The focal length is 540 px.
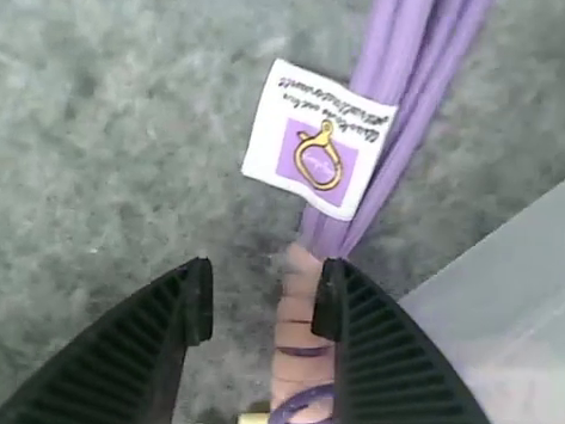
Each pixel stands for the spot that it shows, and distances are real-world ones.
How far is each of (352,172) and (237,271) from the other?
39 millimetres

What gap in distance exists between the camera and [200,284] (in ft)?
0.378

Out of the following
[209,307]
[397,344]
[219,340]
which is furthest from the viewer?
[219,340]

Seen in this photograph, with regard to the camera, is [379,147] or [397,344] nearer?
[397,344]

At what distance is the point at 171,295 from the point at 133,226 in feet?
0.090

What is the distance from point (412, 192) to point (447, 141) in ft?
0.049

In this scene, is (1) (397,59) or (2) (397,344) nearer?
(2) (397,344)

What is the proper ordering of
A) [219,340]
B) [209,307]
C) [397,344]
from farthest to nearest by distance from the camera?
[219,340] > [209,307] > [397,344]

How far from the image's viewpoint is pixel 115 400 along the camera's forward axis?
0.091 metres

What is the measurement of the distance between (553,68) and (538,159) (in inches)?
0.86

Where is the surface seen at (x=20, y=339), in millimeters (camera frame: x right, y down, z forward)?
(-67, 33, 137)

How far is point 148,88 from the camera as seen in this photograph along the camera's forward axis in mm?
123

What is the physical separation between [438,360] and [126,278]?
3.05 inches

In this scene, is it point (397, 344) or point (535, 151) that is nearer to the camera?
point (397, 344)

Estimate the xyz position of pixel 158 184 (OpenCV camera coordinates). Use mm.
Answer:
(-30, -7, 129)

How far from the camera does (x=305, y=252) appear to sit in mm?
137

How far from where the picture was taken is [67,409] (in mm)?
86

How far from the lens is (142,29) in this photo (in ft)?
0.392

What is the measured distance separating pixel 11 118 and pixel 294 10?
0.230 ft

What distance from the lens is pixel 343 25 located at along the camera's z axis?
123mm

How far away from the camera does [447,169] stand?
13.5 centimetres

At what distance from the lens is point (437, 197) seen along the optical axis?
0.137 meters

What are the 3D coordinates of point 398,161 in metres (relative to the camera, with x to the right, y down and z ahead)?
(0.028, -0.012, 0.130)
